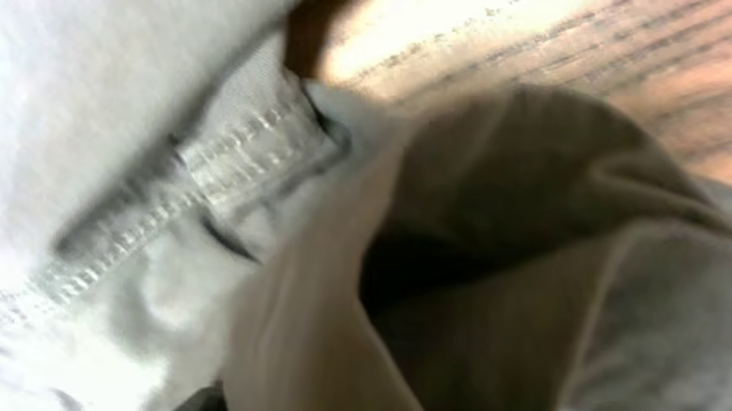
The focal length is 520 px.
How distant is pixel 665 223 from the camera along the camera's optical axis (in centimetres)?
9.9

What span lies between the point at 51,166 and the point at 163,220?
28 millimetres

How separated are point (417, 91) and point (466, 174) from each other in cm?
2.0

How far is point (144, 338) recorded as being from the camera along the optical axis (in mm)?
125

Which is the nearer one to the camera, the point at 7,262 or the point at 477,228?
the point at 477,228

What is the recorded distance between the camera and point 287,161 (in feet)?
0.361

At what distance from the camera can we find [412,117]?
4.20 inches

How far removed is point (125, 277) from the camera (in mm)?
123

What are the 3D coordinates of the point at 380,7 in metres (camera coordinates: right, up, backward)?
(0.003, 0.039, -0.105)

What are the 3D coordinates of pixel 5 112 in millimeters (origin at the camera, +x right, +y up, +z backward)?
(-82, 21, -115)

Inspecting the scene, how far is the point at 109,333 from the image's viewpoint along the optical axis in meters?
0.127

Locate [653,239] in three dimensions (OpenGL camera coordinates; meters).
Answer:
(0.054, -0.007, -0.100)

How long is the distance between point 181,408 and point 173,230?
5.0 cm

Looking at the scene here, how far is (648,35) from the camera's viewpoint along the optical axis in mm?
96

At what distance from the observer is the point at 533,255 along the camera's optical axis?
104mm

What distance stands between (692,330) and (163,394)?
121mm

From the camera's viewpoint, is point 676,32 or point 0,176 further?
point 0,176

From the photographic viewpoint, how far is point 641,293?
103 millimetres

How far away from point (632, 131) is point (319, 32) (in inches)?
2.52

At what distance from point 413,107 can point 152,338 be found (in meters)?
0.084

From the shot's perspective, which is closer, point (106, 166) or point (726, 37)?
point (726, 37)
